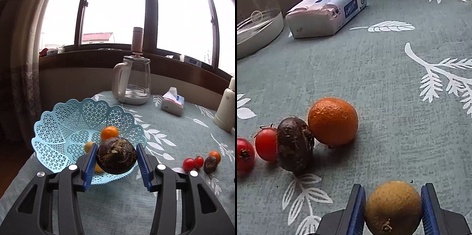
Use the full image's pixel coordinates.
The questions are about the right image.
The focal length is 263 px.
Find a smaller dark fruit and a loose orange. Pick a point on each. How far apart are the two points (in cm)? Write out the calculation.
Smaller dark fruit: pixel (295, 144), depth ≈ 18.1 cm
Loose orange: pixel (333, 121), depth ≈ 18.9 cm
Gap in the image plane ≈ 3.1 cm
Depth gap = 18.9 - 18.1 = 0.8 cm
Straight-line distance = sqrt(gap in the image plane^2 + depth gap^2) = sqrt(3.1^2 + 0.8^2) = 3.2 cm
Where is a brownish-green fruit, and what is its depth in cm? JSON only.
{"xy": [392, 211], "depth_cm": 10.6}
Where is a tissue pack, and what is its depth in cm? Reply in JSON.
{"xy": [327, 8], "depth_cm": 36.9}
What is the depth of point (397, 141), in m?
0.196
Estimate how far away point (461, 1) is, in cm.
40.5
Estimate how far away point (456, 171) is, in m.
0.164
